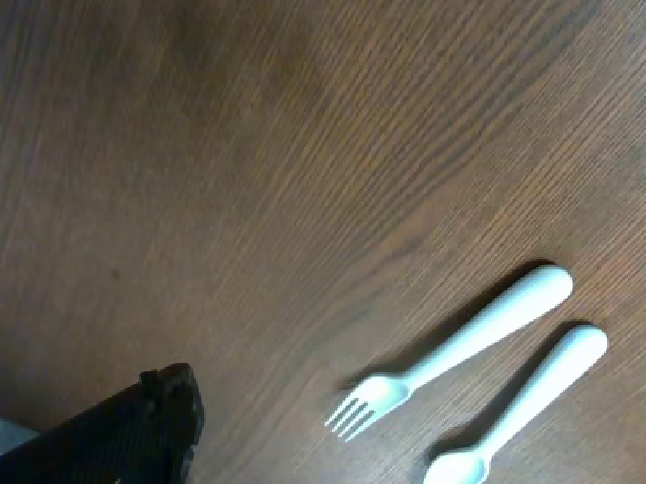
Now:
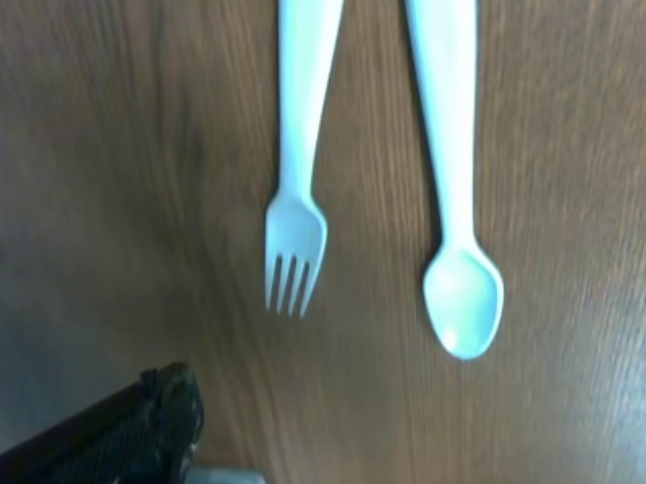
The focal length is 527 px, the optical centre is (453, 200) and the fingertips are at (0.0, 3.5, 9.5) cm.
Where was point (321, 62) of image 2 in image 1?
[491, 337]
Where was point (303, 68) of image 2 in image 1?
[482, 333]
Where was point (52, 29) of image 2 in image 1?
[327, 207]
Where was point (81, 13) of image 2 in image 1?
[359, 214]
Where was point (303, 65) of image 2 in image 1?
[484, 331]
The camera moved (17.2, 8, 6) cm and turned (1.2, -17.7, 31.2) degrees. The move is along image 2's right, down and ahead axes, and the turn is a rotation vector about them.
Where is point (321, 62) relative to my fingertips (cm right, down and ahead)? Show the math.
Same point in image 1: (491, 337)
Lens distortion: small
With the camera's turn undone = (491, 337) rotated by (-1.2, 17.7, -31.2) degrees = (735, 272)
Disparity in x = 735 - 321 = 414 px
Pixels from centre = 735 - 453 = 282 px
Depth = (focal length * move right - pixels from centre * move ahead) / disparity = (527 * 17.2 - 282 * 6) / 414 = (9064.4 - 1692) / 414 = 7372.4 / 414 = 17.8 cm
Right of the camera = (x - centre x) * depth / focal length = (321 - 453) * 17.8 / 527 = -4.5 cm
Down from the camera = (y - centre y) * depth / focal length = (62 - 200) * 17.8 / 527 = -4.7 cm
From the fingertips = (right, down, depth) - fingertips = (-4.5, -4.7, 17.8) - (0.0, 3.5, 9.5) = (-4.5, -8.2, 8.3) cm
Would the fingertips close on that exact spot? no
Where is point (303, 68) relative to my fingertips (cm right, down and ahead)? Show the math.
Same point in image 1: (482, 333)
Lens distortion: small
With the camera's turn undone = (482, 333) rotated by (-1.2, 17.7, -31.2) degrees = (723, 273)
Disparity in x = 723 - 303 = 420 px
Pixels from centre = 723 - 453 = 270 px
Depth = (focal length * move right - pixels from centre * move ahead) / disparity = (527 * 17.2 - 270 * 6) / 420 = (9064.4 - 1620) / 420 = 7444.4 / 420 = 17.7 cm
Right of the camera = (x - centre x) * depth / focal length = (303 - 453) * 17.7 / 527 = -5.0 cm
Down from the camera = (y - centre y) * depth / focal length = (68 - 200) * 17.7 / 527 = -4.4 cm
From the fingertips = (right, down, depth) - fingertips = (-5.0, -4.4, 17.7) - (0.0, 3.5, 9.5) = (-5.0, -7.9, 8.2) cm
Would the fingertips close on that exact spot? no
